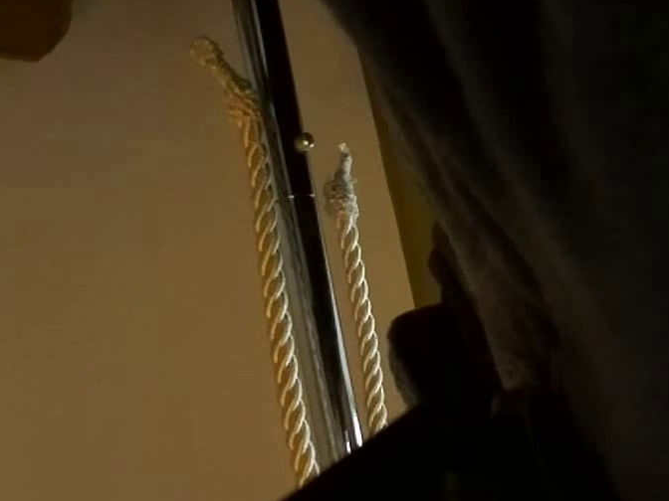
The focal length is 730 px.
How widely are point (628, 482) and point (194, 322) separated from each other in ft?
4.62

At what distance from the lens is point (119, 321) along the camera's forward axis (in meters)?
1.48

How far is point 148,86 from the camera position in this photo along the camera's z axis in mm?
1497

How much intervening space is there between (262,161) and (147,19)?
3.958 feet

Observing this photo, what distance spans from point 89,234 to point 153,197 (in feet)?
0.46

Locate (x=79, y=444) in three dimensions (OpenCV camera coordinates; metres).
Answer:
(-0.470, 0.367, 1.440)

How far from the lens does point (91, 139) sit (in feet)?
4.93

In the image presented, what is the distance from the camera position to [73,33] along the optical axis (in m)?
1.51

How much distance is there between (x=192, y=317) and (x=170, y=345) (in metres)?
0.07

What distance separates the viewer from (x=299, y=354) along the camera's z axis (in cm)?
41.5

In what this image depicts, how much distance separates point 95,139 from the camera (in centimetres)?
150.2

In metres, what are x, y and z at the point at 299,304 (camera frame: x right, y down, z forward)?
(-0.019, 0.030, 0.410)

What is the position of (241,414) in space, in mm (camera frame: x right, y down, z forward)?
(-175, 317, 1437)

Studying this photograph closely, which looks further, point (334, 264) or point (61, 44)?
point (61, 44)

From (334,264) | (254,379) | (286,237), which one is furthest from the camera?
(254,379)

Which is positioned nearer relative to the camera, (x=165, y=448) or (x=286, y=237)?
(x=286, y=237)

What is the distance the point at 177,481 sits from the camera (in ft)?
4.76

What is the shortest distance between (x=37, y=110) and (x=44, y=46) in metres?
0.12

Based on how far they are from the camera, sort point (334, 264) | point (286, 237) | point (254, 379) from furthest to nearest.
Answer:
point (254, 379)
point (334, 264)
point (286, 237)

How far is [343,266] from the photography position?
18.87 inches

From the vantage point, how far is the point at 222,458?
56.67 inches

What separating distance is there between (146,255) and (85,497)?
466 mm

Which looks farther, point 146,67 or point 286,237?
point 146,67
